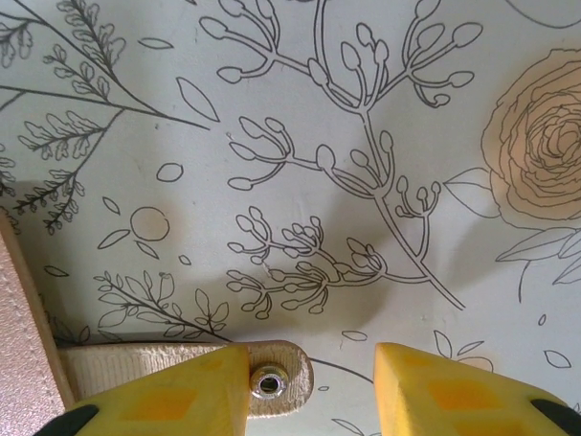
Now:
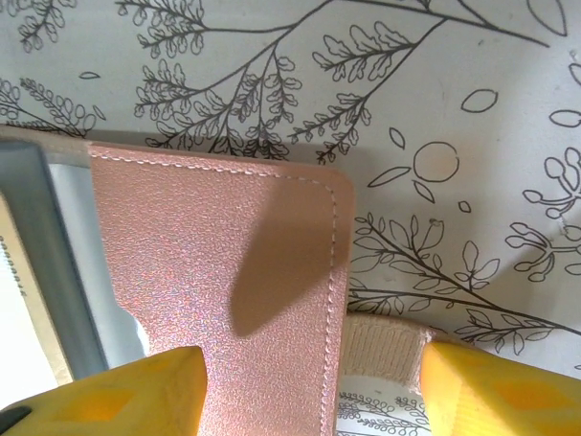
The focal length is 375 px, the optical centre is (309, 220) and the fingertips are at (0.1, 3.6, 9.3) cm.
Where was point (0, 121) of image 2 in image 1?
out of view
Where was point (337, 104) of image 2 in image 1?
[51, 179]
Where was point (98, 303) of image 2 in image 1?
out of view
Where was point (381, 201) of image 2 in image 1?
[113, 260]
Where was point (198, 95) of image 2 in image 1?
out of view
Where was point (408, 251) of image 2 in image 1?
[149, 303]
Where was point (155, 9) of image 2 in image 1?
out of view
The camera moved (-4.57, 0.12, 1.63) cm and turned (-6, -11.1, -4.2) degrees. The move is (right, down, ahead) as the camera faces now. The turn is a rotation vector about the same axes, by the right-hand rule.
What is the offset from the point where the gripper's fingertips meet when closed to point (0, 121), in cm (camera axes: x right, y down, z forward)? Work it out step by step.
Match in image 1: out of view, so can't triangulate
Depth ≈ 9.2 cm
Right of the camera = (x − centre x) × depth ÷ focal length = (0 − 309) × 9.2 ÷ 375 = -7.6 cm
Down from the camera = (y − centre y) × depth ÷ focal length = (121 − 220) × 9.2 ÷ 375 = -2.4 cm
Offset = (right, down, depth) − fingertips = (-7.6, -2.4, 9.2) − (0.1, 3.6, 9.3) = (-7.7, -6.0, -0.1) cm
Between the fingers? no
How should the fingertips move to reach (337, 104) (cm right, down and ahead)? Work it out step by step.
Match in image 1: (51, 179)
Lens distortion: small
Without the rotation = (51, 179) rotated by (6, 11.1, 4.2) degrees = (148, 130)
Shift in x = 148 − 337 = -189 px
Pixels from centre = 148 − 309 = -161 px
Depth = (focal length × move right − pixels from centre × move ahead) ÷ shift = (375 × (-4.57) − (-161) × 1.63) ÷ (-189) = (-1713.75 − (-262.43)) ÷ (-189) = -1451.32 ÷ (-189) = 7.7 cm
Right of the camera = (x − centre x) × depth ÷ focal length = (337 − 309) × 7.7 ÷ 375 = 0.6 cm
Down from the camera = (y − centre y) × depth ÷ focal length = (104 − 220) × 7.7 ÷ 375 = -2.4 cm
Offset = (right, down, depth) − fingertips = (0.6, -2.4, 7.7) − (0.1, 3.6, 9.3) = (0.5, -6.0, -1.6) cm
Between the fingers? no
